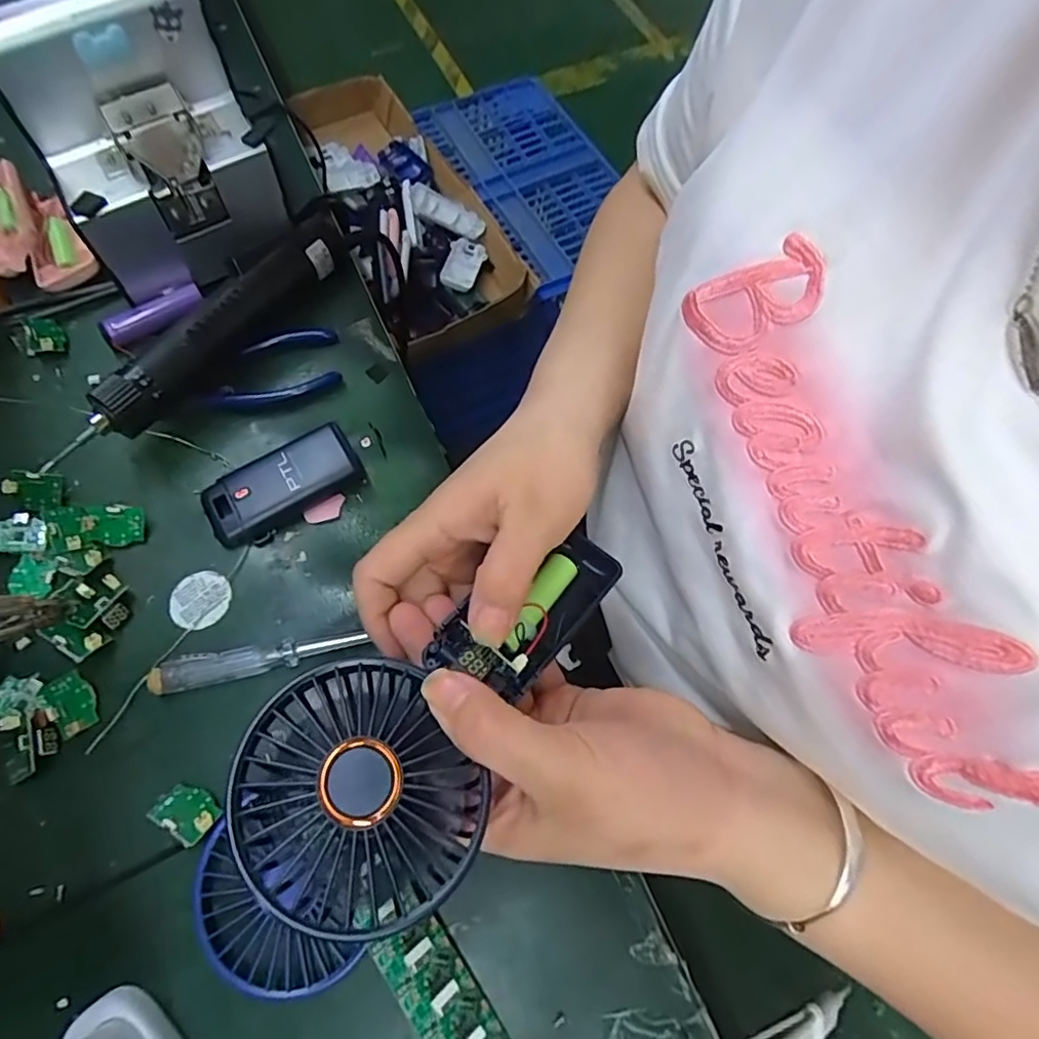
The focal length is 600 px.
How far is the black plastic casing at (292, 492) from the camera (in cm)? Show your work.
Endpoints: (211, 526), (353, 448)
True span ≈ 9.8 cm
Span in pixels = √((353 - 211)² + (526 - 448)²) = 162 px
Depth = focal length · true span / span in pixels = 600 · 9.8 / 162 = 36.3 cm
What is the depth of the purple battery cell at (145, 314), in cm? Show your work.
Endpoints: (104, 339), (201, 294)
True span ≈ 7.2 cm
Span in pixels = √((201 - 104)² + (339 - 294)²) = 107 px
Depth = focal length · true span / span in pixels = 600 · 7.2 / 107 = 40.4 cm
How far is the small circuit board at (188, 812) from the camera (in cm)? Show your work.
Endpoints: (206, 789), (169, 835)
True span ≈ 2.9 cm
Span in pixels = √((206 - 169)² + (835 - 789)²) = 59 px
Depth = focal length · true span / span in pixels = 600 · 2.9 / 59 = 29.5 cm
